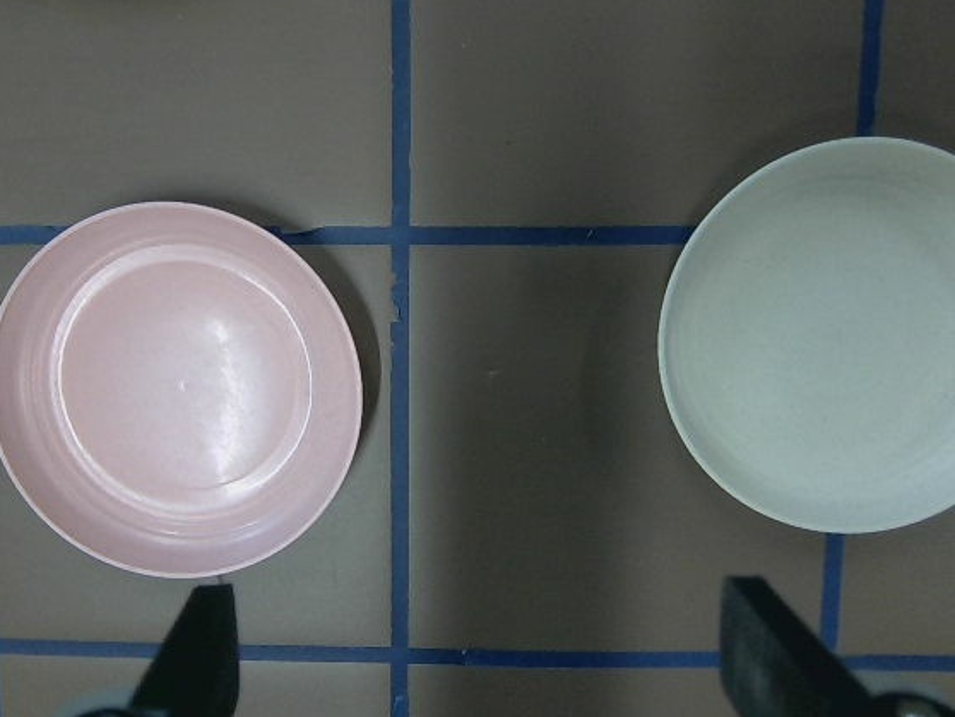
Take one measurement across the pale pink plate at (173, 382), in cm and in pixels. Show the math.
Real size ≈ 20.6 cm
Opposite edges: (172, 202), (172, 575)
Size in the image = 575 - 202 = 373 px
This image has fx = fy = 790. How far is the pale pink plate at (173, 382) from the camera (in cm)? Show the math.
Distance = focal length · real size / size in the image = 790 · 20.6 / 373 = 43.6 cm
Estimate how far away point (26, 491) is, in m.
0.433
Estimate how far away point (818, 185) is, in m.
0.402
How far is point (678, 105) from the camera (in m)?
0.416
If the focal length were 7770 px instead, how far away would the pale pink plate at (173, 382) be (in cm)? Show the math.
Distance = focal length · real size / size in the image = 7770 · 20.6 / 373 = 429.1 cm
